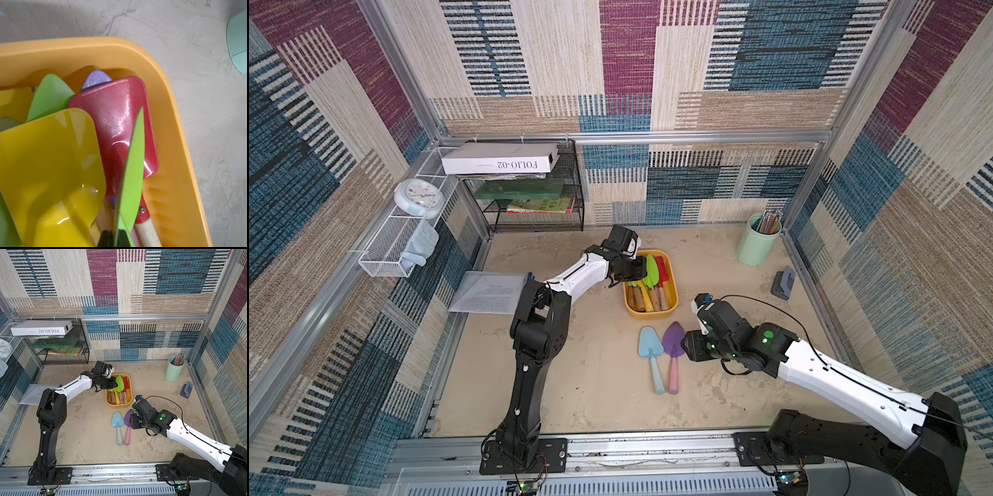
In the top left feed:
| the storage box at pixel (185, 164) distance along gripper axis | 5.7 centimeters |
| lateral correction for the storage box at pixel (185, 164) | Right |
